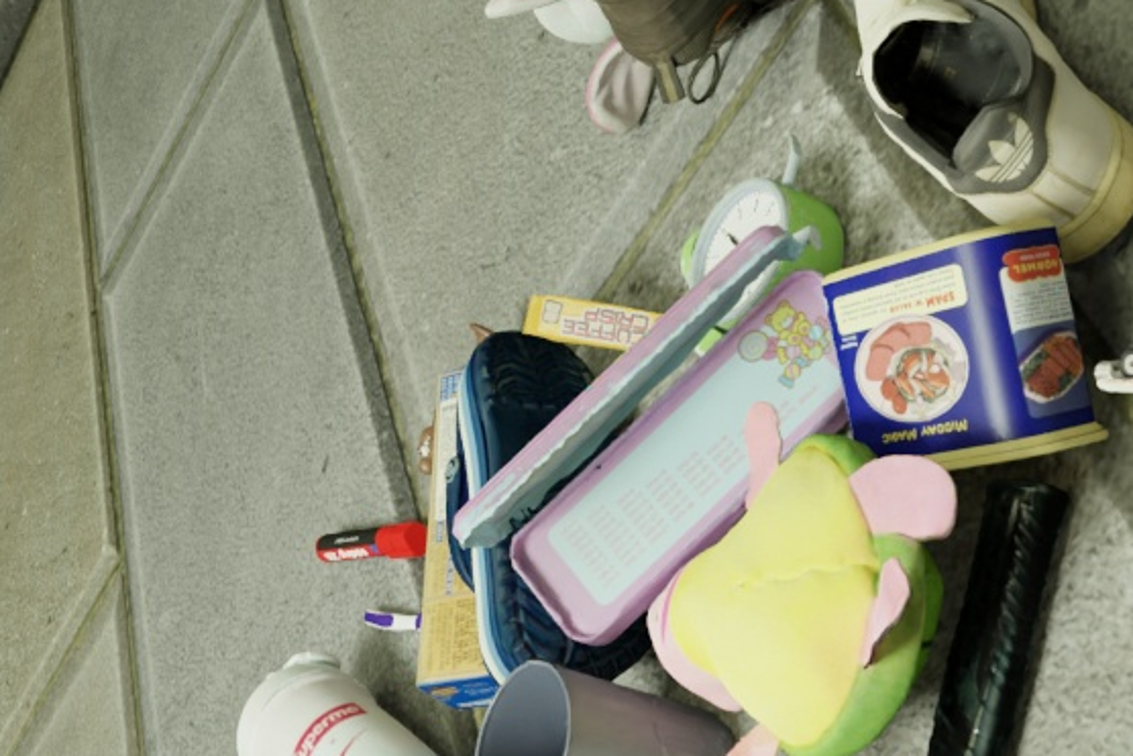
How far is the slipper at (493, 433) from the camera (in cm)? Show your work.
Edges: (504, 331), (574, 670)
Real size across the view ~ 19.3 cm
Size in the image = sqrt((574 - 504)**2 + (670 - 331)**2) = 346 px
Focal length ~ 1870 px
Depth = focal length * real size / size in the image = 1870 * 19.3 / 346 = 104.3 cm
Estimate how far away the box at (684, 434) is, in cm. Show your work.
Edges: (515, 572), (821, 276)
Real size across the view ~ 20.2 cm
Size in the image = sqrt((821 - 515)**2 + (572 - 276)**2) = 426 px
Depth = focal length * real size / size in the image = 1870 * 20.2 / 426 = 88.7 cm
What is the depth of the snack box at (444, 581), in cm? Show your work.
Edges: (457, 372), (457, 708)
Real size across the view ~ 20.2 cm
Size in the image = 708 - 372 = 336 px
Depth = focal length * real size / size in the image = 1870 * 20.2 / 336 = 112.4 cm
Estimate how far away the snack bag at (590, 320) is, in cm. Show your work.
Edges: (524, 312), (647, 332)
Real size across the view ~ 7.1 cm
Size in the image = sqrt((647 - 524)**2 + (332 - 312)**2) = 125 px
Depth = focal length * real size / size in the image = 1870 * 7.1 / 125 = 106.2 cm
